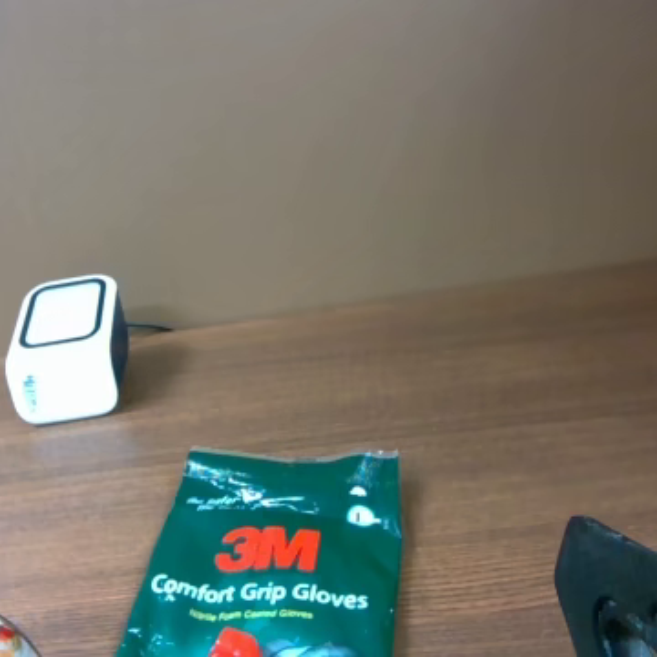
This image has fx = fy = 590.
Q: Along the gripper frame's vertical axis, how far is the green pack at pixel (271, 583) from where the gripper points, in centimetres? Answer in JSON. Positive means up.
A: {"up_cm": -16.9}
